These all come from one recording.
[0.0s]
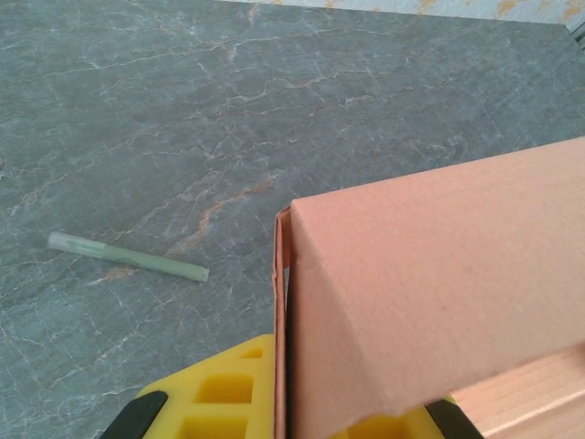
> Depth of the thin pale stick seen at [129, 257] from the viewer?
27.4 cm
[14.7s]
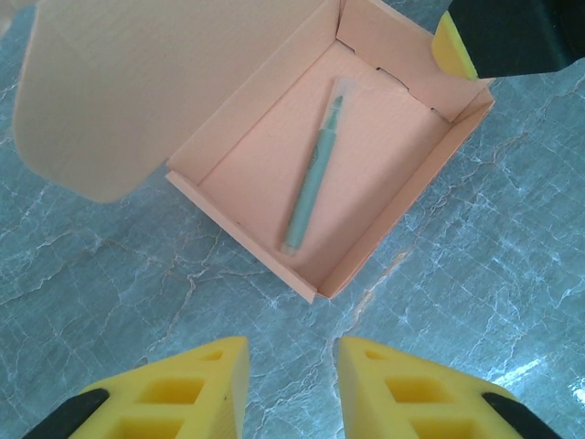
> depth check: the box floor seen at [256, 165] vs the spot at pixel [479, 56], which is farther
the box floor seen at [256, 165]
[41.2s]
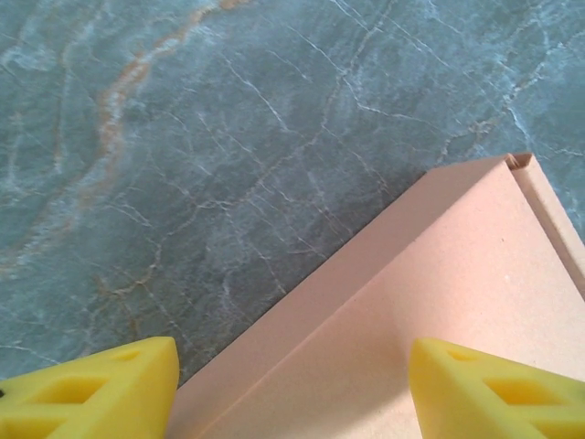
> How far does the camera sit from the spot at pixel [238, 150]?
12.2 cm
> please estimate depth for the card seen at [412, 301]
9.7 cm
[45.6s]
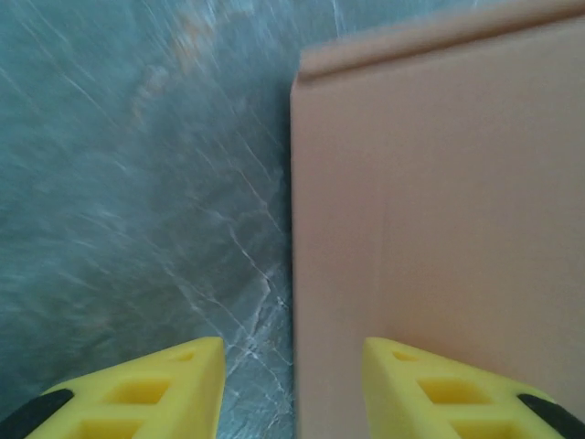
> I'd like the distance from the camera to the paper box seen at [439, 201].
8.1 cm
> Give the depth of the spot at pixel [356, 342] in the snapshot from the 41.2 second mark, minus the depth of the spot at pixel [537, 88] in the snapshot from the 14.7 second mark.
-14.4 cm
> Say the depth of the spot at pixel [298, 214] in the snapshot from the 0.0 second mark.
6.2 cm
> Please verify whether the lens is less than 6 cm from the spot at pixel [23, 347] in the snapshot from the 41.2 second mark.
nope
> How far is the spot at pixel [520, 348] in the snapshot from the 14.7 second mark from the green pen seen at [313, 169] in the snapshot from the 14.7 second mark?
16.2 cm
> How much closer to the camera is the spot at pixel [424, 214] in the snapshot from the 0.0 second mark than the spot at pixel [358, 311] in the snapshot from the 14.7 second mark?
15.7 cm
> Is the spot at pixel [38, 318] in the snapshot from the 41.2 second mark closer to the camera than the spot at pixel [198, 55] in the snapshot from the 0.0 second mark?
yep
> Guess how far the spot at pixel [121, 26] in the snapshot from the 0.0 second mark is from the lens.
37.0 cm
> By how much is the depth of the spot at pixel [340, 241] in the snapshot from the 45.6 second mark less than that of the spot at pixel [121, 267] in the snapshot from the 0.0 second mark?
17.7 cm
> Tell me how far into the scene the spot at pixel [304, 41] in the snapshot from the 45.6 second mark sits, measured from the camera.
12.2 cm
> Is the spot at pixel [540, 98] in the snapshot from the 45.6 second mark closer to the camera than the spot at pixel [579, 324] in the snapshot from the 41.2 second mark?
yep
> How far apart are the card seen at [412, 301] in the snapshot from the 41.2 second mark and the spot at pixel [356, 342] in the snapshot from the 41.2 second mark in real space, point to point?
1.8 cm
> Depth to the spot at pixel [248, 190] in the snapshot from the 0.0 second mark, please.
33.2 cm
